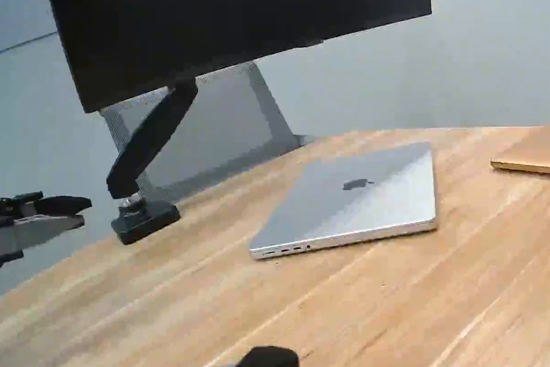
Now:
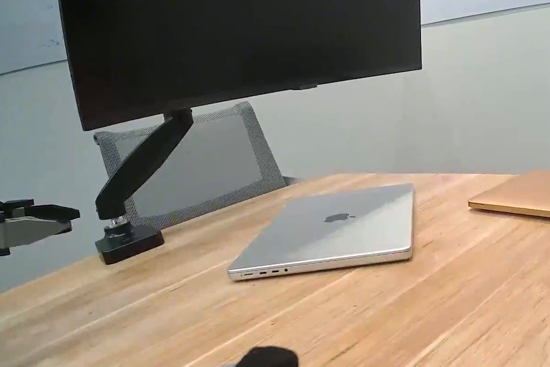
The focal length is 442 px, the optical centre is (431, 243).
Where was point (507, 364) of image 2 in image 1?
[547, 350]
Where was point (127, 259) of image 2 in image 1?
[144, 239]
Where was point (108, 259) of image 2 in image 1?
[125, 240]
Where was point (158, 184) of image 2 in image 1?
[168, 153]
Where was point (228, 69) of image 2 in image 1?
[229, 32]
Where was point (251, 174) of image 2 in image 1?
[261, 134]
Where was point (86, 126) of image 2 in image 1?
[88, 109]
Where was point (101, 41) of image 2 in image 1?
[93, 17]
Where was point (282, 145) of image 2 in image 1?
[288, 99]
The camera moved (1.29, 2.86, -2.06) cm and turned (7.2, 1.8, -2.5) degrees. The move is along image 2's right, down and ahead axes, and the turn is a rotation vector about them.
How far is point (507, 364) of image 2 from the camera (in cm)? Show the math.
In image 1: (547, 350)
Lens distortion: small
Without the rotation = (547, 350) rotated by (-7.2, -1.8, 2.5) degrees = (530, 415)
Disparity in y = 415 - 364 = 51 px
Pixels from centre = 415 - 243 = 172 px
Depth = (focal length * move down - pixels from centre * move ahead) / disparity = (442 * 2.86 - 172 * (-2.06)) / 51 = (1264.12 - (-354.32)) / 51 = 1618.44 / 51 = 31.7 cm
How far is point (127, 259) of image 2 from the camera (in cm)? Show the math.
In image 1: (144, 239)
Lens distortion: too large to triangulate
Depth by eye ≈ 64.9 cm
